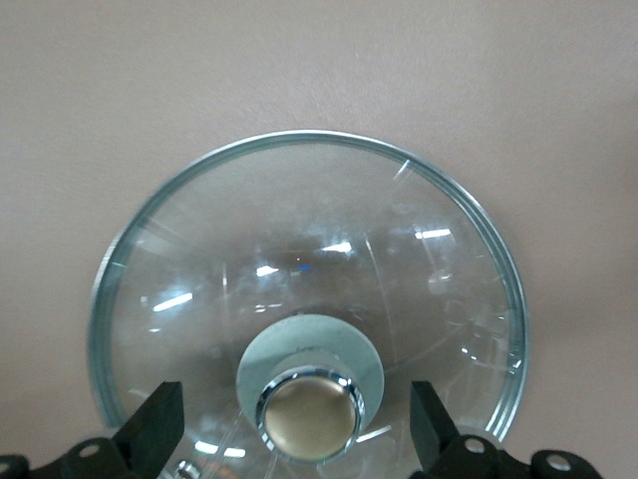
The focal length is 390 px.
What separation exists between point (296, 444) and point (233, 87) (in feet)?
0.553

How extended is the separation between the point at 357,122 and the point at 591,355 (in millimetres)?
187

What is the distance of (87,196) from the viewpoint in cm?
20.0

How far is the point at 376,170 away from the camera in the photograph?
0.664 ft

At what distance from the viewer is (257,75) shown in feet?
0.638

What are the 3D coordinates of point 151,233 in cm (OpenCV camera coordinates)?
(-9.0, -0.6, 20.3)

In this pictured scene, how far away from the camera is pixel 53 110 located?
19.4 centimetres

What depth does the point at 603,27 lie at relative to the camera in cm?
19.6

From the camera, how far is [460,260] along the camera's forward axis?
0.690 ft

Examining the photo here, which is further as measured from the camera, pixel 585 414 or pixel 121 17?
pixel 585 414

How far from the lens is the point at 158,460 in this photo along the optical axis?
0.128 m

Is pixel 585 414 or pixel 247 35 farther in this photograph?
pixel 585 414

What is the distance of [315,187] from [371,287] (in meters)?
0.062

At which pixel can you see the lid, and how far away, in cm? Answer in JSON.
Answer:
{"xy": [299, 229], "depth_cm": 20.6}

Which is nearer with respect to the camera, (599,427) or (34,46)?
(34,46)

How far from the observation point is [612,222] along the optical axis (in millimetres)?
210

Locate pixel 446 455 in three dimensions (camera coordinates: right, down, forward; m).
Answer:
(0.033, 0.056, 0.101)

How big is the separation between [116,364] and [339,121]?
0.589ft
